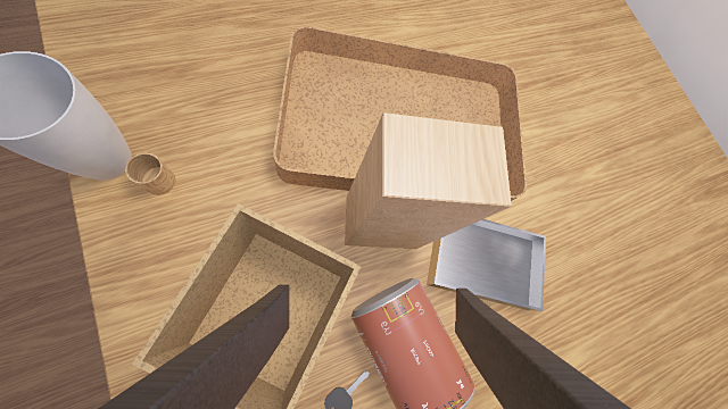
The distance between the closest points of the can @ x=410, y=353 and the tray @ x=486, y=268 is 2.2 centimeters.
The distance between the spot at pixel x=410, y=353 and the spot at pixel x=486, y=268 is 15.8 centimeters.
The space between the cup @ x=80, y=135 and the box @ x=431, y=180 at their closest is 21.7 centimeters.
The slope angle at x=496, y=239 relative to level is 0 deg.
